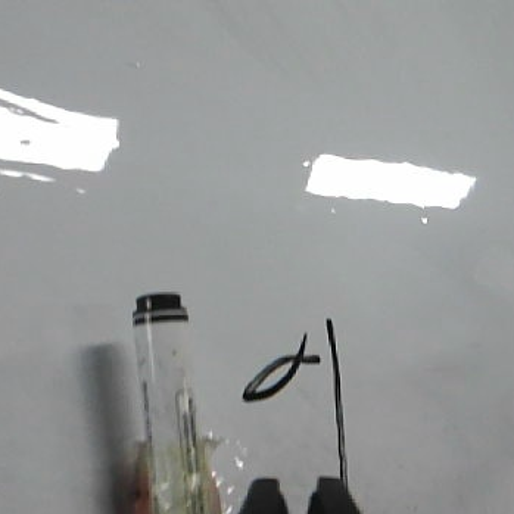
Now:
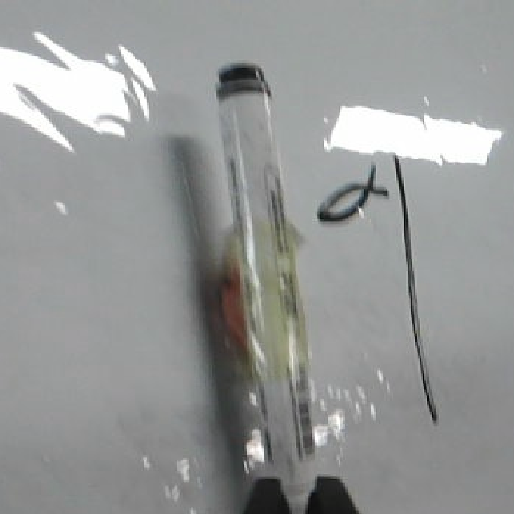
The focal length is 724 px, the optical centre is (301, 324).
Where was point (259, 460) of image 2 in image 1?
out of view
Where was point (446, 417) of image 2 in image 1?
out of view
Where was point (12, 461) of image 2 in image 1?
out of view
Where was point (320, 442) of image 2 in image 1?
out of view
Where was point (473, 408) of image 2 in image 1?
out of view
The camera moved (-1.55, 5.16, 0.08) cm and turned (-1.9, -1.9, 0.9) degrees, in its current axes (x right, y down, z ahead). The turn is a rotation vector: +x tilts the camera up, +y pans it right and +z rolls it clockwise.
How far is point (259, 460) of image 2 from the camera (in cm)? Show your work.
Match in image 1: out of view, so can't triangulate
Estimated depth ≈ 21.9 cm
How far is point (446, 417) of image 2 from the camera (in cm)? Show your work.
Match in image 1: out of view, so can't triangulate
Estimated depth ≈ 28.9 cm
